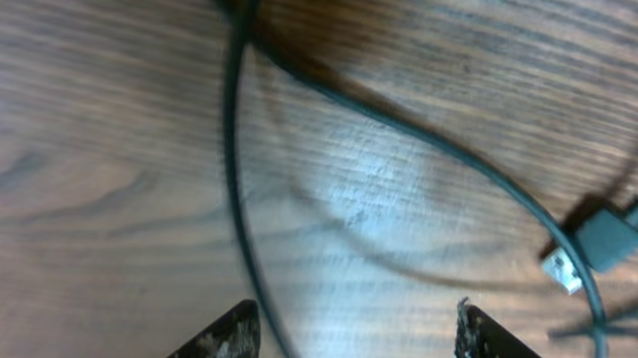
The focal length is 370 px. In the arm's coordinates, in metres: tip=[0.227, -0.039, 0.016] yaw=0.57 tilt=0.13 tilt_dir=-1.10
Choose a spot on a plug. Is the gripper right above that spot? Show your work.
Plug: at (610, 236)
Spot straight below the gripper: (361, 244)
Error right in the image ≈ 0.074 m
Error up in the image ≈ 0.010 m
Image right, in the arm's axes = (cos(yaw), sin(yaw)) = (cos(0.57), sin(0.57)) = (0.842, 0.540)
Image up, in the arm's axes = (-sin(yaw), cos(yaw)) = (-0.540, 0.842)
Move = error right × image right + error up × image up = 0.074 × (0.842, 0.540) + 0.010 × (-0.540, 0.842) = (0.057, 0.048) m
Goal = tip + move = (0.227, -0.039) + (0.057, 0.048) = (0.284, 0.009) m
Distance to move = √(0.057² + 0.048²) = 0.075 m
Lined up (within 0.02 m)? 0.075 ≥ 0.02, so no
